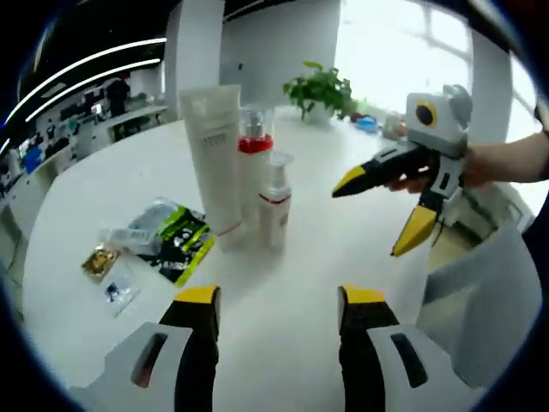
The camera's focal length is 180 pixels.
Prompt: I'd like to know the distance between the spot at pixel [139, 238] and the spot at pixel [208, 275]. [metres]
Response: 0.11 m

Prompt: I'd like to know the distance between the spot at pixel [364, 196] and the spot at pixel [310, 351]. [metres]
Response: 0.32 m

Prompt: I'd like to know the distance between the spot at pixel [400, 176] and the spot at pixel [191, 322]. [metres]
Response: 0.24 m

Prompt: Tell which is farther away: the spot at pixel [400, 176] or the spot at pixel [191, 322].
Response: the spot at pixel [400, 176]

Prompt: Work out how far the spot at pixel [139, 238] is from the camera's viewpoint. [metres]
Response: 0.18 m

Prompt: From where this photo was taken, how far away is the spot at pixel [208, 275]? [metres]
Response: 0.19 m

